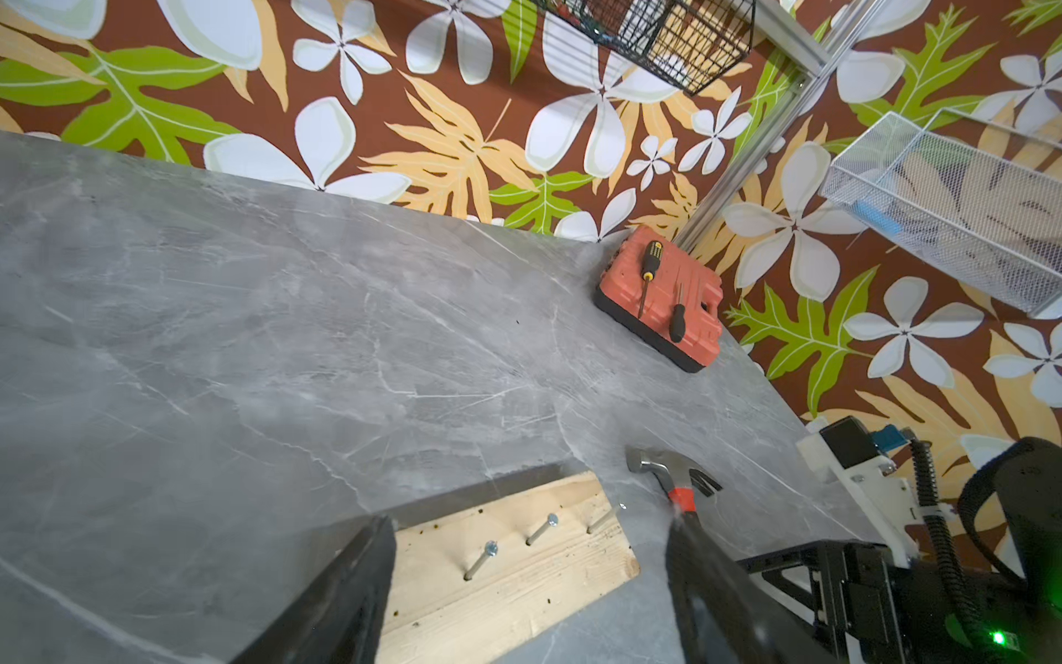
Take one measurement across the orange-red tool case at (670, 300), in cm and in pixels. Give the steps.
True size ≈ 19.2 cm
Edges: (613, 258), (719, 336)
Size in pixels = √((719 − 613)² + (336 − 258)²) = 132 px
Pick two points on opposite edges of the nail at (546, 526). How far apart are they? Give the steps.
True size ≈ 2.6 cm
Edges: (529, 545), (556, 516)
Size in pixels = √((556 − 529)² + (545 − 516)²) = 40 px
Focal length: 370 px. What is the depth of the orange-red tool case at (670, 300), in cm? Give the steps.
Distance from the camera = focal length × true size / size in pixels = 370 × 19.2 / 132 = 53.8 cm
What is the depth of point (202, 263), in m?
0.34
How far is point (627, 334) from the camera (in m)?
0.56
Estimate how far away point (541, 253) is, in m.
0.61
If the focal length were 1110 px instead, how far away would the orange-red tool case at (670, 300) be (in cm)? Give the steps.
Distance from the camera = focal length × true size / size in pixels = 1110 × 19.2 / 132 = 161.5 cm
